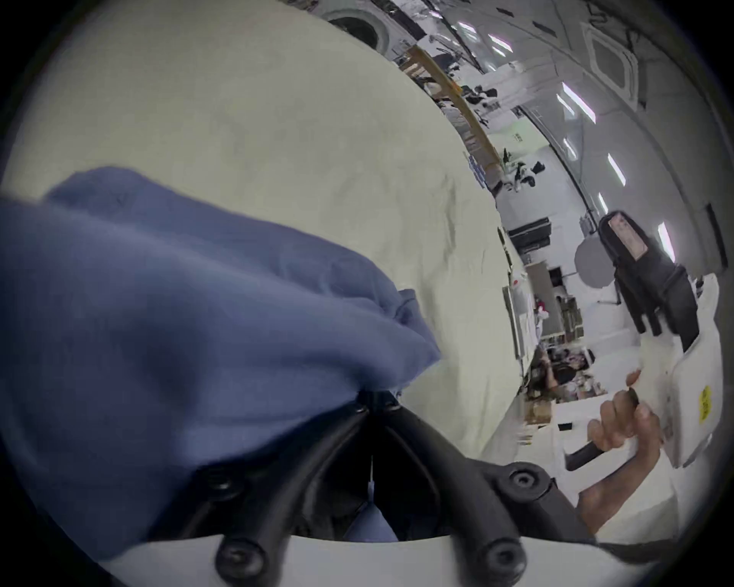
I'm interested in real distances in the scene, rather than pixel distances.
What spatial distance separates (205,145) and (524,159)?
18.114 feet

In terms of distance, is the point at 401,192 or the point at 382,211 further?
the point at 401,192

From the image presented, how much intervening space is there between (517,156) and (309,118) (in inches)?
212.16

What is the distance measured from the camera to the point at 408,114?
324mm

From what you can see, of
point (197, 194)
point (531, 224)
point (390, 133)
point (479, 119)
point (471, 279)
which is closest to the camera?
point (197, 194)

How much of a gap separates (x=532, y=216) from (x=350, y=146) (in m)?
5.271

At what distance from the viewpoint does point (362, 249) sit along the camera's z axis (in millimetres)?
142

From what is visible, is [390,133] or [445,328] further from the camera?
[390,133]

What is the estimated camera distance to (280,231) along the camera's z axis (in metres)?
0.100

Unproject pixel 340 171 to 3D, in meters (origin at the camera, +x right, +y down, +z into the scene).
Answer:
(-0.020, -0.089, 0.142)

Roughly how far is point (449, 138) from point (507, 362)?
26.47 inches

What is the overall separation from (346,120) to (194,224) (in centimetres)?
17.7

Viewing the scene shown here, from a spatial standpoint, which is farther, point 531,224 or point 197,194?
point 531,224

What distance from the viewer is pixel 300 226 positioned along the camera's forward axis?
11.0 cm

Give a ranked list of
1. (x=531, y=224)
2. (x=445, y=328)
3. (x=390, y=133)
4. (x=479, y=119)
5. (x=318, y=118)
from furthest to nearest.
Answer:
(x=531, y=224), (x=479, y=119), (x=390, y=133), (x=445, y=328), (x=318, y=118)

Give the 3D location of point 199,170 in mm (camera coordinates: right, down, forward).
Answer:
(-80, -59, 72)

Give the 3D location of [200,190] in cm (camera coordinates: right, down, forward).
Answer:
(-7.6, -4.7, 7.3)

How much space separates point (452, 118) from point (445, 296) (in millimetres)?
5073

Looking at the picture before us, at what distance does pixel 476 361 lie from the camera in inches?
9.05

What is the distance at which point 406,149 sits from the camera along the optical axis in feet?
0.796

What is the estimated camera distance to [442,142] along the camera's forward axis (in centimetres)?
44.1

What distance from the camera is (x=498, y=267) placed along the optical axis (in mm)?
431

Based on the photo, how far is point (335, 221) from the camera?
12.9 cm
